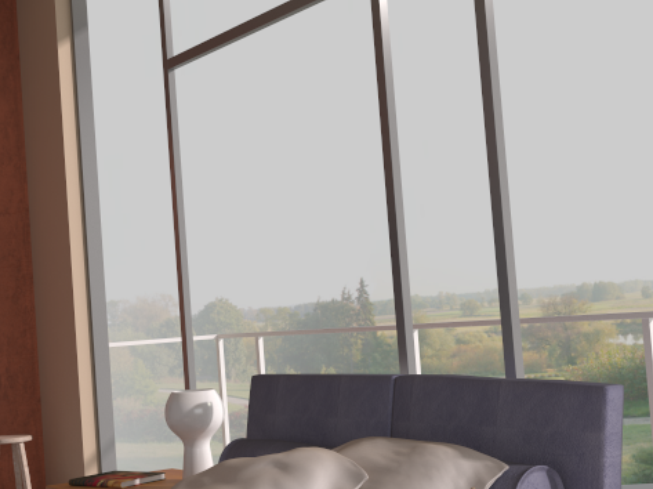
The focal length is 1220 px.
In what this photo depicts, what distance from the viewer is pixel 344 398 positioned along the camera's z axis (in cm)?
389

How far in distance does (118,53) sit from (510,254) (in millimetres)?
20908

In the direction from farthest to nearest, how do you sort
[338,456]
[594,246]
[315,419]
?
[594,246] > [315,419] > [338,456]

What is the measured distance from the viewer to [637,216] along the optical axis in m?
22.9

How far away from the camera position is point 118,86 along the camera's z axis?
2393 centimetres

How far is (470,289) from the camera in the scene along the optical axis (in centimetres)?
2314

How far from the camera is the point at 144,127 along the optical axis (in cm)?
2384

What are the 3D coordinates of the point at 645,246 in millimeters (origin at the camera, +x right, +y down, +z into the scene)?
(5820, 40, 22897)

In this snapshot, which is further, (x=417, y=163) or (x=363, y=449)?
(x=417, y=163)

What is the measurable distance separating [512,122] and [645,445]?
252 inches

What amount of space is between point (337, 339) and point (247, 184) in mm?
3436

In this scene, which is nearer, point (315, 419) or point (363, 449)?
point (363, 449)

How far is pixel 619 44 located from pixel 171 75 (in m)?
18.6

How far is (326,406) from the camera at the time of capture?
3965mm

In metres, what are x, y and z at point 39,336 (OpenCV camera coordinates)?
(-1.65, 0.53, 6.93)

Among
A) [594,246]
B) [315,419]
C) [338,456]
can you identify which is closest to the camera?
[338,456]

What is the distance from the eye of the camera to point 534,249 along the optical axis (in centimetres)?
2307

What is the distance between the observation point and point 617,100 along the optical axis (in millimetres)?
23079

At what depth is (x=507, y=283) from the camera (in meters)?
3.94

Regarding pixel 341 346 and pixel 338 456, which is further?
pixel 341 346

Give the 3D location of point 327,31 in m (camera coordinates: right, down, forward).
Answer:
(0.02, -4.10, 23.62)

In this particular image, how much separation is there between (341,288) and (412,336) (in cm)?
1903

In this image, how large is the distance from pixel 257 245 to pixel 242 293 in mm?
975
